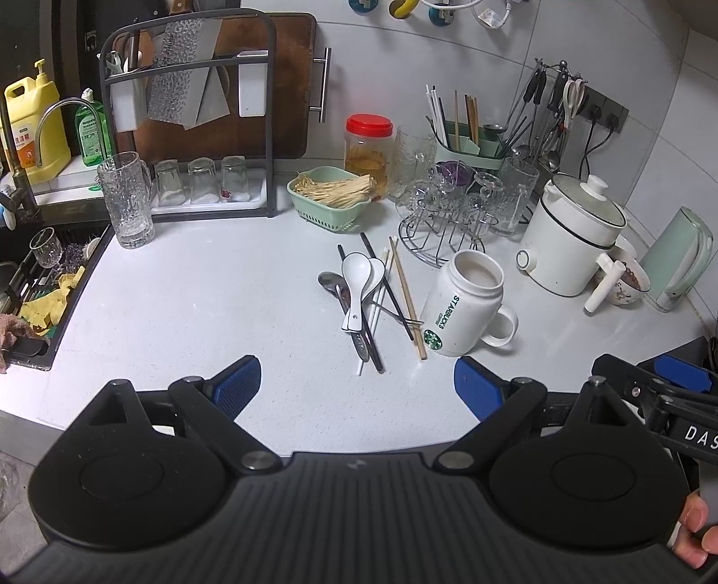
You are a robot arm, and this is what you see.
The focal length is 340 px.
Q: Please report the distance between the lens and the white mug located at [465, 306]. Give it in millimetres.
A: 367 millimetres
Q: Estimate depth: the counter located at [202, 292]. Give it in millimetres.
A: 452 millimetres
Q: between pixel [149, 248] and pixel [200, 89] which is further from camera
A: Pixel [149, 248]
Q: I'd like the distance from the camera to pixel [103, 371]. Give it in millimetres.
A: 330 millimetres
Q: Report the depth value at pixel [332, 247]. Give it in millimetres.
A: 560 millimetres
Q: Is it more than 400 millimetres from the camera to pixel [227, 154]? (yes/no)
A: Yes
